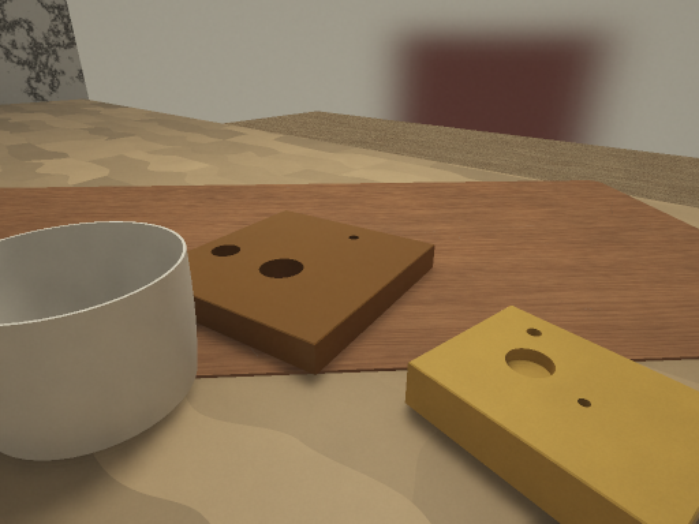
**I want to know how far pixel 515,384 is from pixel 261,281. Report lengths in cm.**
about 12.9 cm

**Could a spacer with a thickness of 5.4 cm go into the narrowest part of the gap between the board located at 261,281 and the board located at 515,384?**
no

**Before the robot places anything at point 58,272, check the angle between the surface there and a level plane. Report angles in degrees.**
about 88 deg

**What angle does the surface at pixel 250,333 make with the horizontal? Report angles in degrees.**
about 90 deg

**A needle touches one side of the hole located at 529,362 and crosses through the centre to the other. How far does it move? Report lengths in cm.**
about 1.7 cm

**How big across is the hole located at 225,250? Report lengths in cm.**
about 1.7 cm

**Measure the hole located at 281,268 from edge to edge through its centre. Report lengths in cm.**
about 2.4 cm

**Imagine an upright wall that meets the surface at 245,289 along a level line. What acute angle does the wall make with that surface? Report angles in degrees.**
about 90 deg

